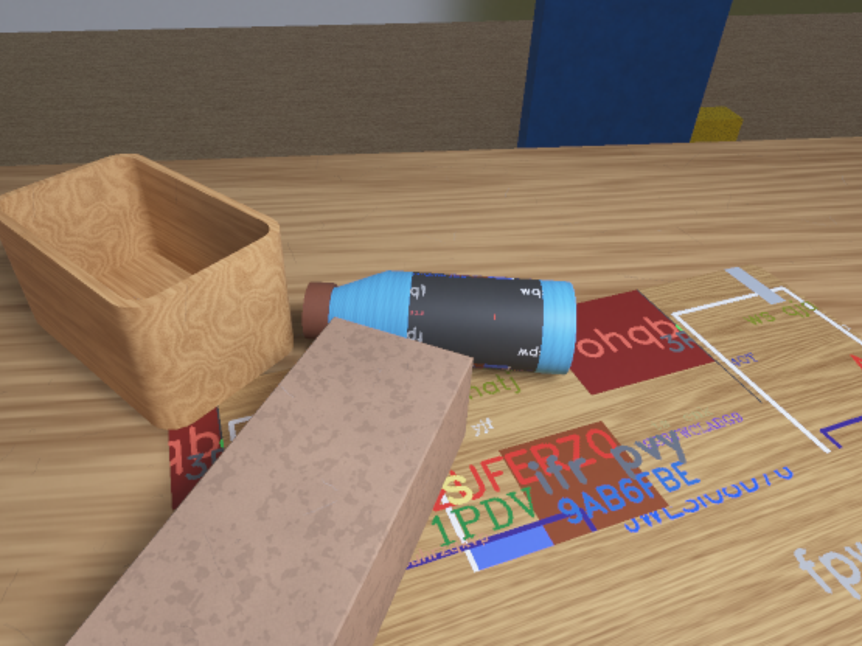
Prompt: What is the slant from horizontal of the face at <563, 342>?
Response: 68 degrees

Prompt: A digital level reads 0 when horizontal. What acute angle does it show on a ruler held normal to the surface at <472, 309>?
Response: 54 degrees

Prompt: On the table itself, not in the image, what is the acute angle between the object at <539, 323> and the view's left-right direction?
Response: 3 degrees

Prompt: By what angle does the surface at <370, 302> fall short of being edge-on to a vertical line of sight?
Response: 51 degrees

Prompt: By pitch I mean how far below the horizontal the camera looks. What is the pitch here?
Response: 40 degrees

